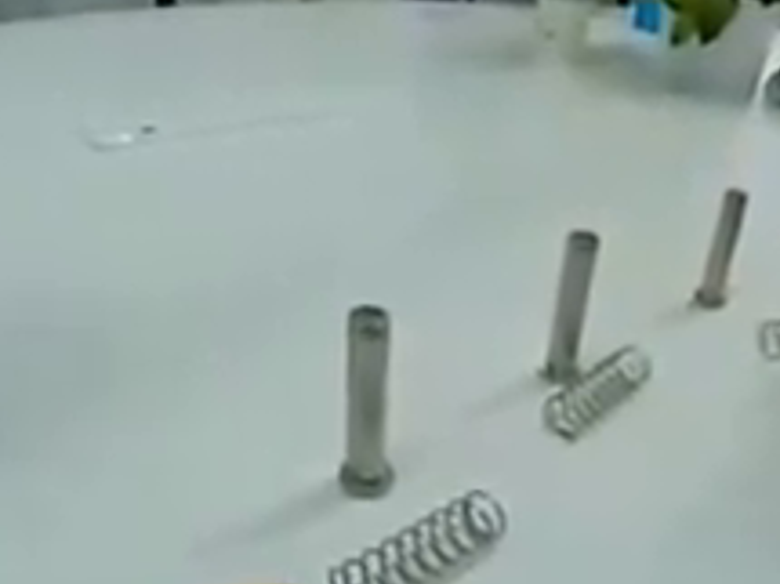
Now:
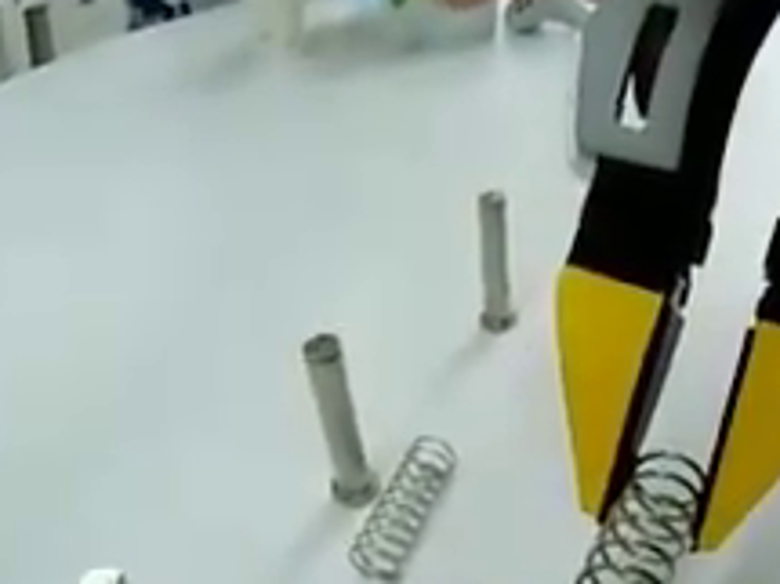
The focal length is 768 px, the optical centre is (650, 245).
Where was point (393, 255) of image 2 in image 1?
[630, 231]
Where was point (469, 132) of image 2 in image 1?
[715, 165]
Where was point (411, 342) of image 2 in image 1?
[631, 294]
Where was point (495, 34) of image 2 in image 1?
[754, 97]
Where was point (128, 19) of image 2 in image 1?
out of view
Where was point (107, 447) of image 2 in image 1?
[348, 283]
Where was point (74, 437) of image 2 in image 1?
[320, 267]
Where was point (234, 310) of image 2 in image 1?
[484, 227]
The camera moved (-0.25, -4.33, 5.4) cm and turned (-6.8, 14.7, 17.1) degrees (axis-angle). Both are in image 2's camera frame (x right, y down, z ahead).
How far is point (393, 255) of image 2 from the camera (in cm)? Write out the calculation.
Same point in image 1: (630, 231)
Lens distortion: too large to triangulate
Depth by eye ≈ 36.6 cm
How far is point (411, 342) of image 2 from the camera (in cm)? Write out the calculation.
Same point in image 1: (631, 294)
Lens distortion: too large to triangulate
Depth by eye ≈ 30.2 cm
